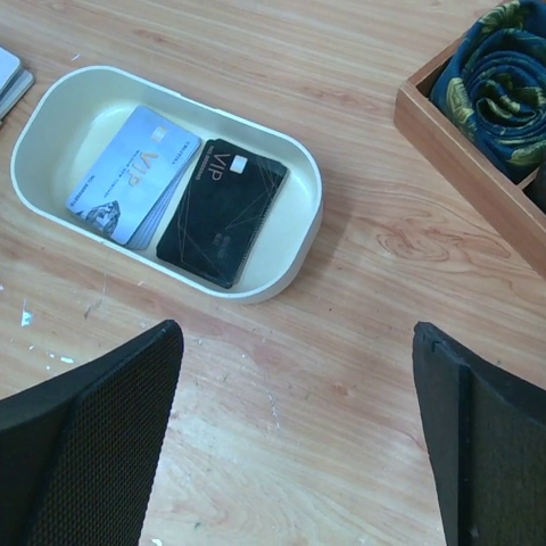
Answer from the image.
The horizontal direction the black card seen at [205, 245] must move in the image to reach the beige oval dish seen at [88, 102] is left.
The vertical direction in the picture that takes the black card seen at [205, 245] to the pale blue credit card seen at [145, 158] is up.
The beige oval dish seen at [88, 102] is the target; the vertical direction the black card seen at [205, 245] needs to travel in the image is up.
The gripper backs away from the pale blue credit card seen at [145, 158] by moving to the right.
